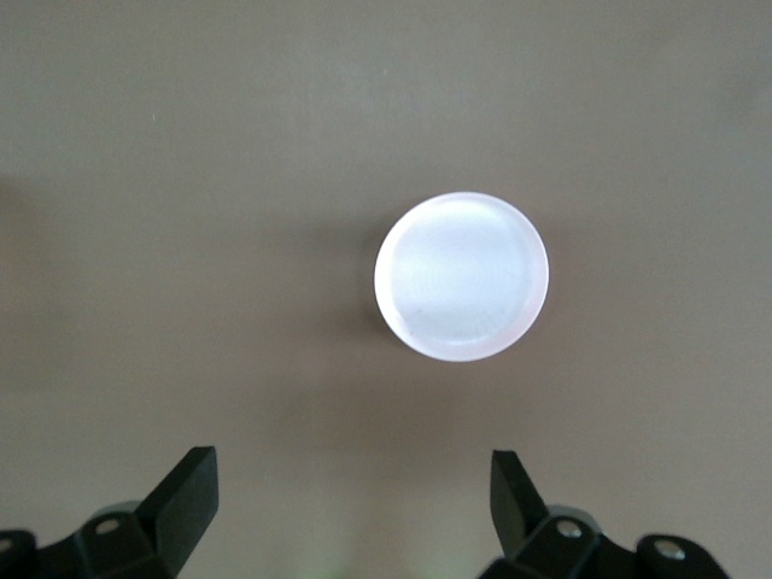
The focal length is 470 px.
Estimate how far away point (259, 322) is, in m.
0.536
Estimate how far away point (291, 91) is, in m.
0.468
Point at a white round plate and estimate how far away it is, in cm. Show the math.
Position in the image: (462, 268)
Opposite edges: (401, 337), (522, 215)
Span in pixels = √((522 − 401)² + (337 − 215)²) = 172 px
Real span ≈ 18.5 cm
Depth = focal length × real span / span in pixels = 470 × 18.5 / 172 = 50.6 cm
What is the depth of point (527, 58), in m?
0.456
